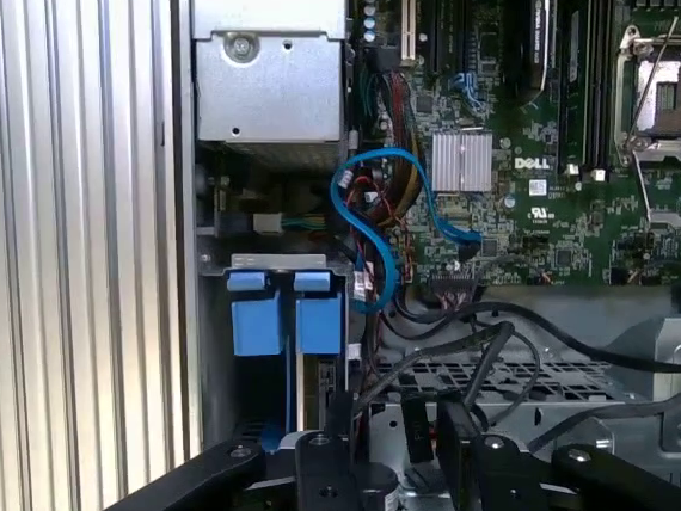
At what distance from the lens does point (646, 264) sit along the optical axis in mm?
355

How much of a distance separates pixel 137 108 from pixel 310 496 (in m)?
0.36

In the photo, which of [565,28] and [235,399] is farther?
[565,28]

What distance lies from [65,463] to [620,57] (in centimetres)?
53.7

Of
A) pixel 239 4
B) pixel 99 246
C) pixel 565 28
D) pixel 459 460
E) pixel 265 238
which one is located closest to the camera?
pixel 459 460

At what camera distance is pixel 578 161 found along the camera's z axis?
32.9 centimetres

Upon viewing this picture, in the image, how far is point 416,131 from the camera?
286 mm

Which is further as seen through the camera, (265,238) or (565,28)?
(565,28)

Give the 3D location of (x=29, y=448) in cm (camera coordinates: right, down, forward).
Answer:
(-25.1, 15.6, 38.2)

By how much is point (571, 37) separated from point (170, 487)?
1.220ft

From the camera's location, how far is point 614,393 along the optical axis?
295mm

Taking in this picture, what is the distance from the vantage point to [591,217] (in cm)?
35.6

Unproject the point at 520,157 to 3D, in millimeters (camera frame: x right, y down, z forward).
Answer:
(136, -74, 354)

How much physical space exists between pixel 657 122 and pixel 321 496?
38.5 centimetres

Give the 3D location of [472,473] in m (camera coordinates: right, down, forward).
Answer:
(0.030, 0.050, 0.105)

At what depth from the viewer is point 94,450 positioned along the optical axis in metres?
0.38

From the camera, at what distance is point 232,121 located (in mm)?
209

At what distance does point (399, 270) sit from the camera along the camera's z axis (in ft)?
1.17

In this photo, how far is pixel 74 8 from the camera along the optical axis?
0.36 metres

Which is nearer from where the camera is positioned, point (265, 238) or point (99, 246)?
point (265, 238)

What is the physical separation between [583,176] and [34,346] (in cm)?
44.1

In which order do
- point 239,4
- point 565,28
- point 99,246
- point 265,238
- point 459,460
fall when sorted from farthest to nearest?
point 99,246 → point 565,28 → point 265,238 → point 239,4 → point 459,460

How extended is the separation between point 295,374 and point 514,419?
0.14 m
